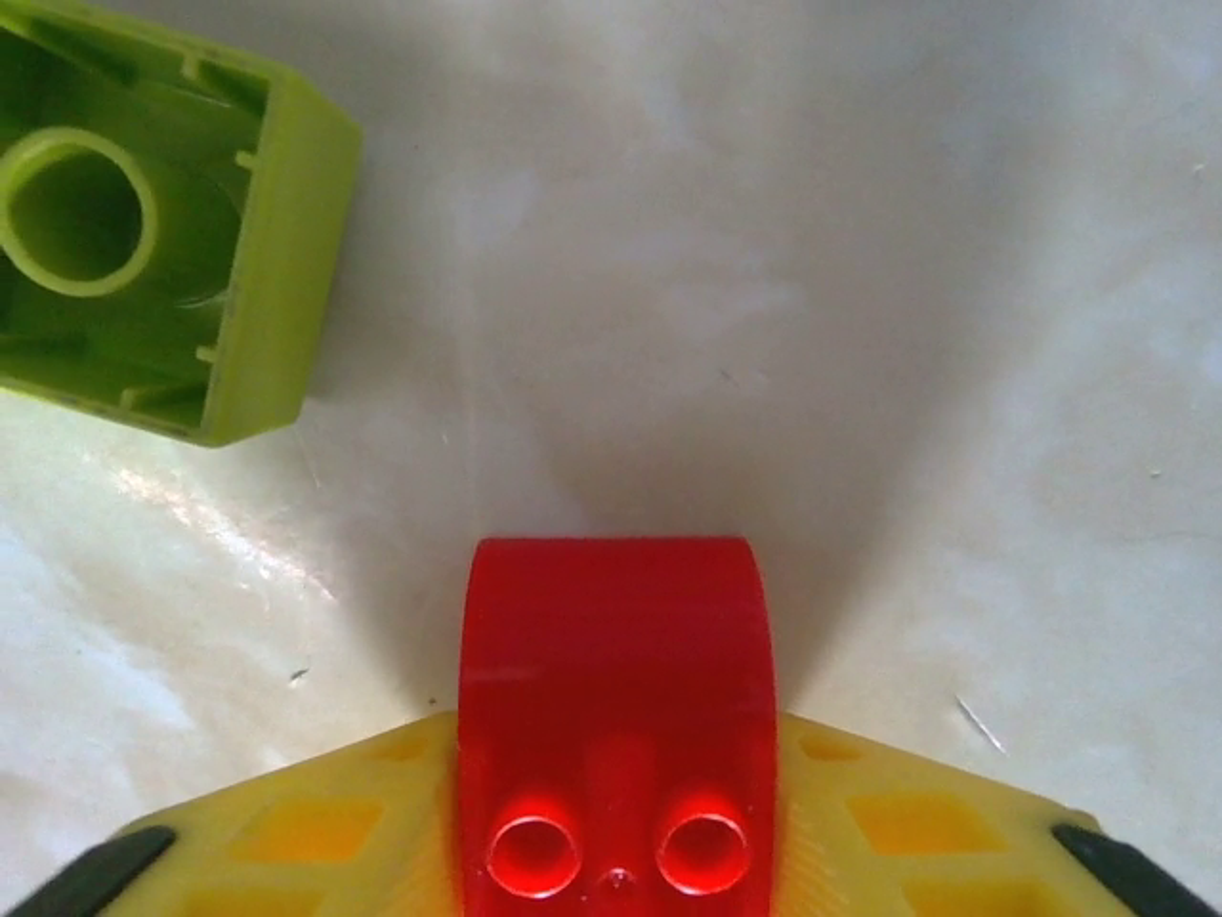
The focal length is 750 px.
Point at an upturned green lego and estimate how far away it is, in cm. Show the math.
Position in the image: (153, 268)
Edge pixels: (99, 412), (193, 38)
Apparent size = sqrt((193 - 99)^2 + (412 - 38)^2) = 386 px
Actual size: about 3.2 cm
Depth = focal length * actual size / apparent size = 750 * 3.2 / 386 = 6.2 cm
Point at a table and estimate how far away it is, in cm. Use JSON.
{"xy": [896, 287], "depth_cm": 8.5}
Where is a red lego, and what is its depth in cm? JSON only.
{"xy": [615, 669], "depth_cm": 7.0}
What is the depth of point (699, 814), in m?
0.07
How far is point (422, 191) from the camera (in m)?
0.08
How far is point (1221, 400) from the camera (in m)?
0.09
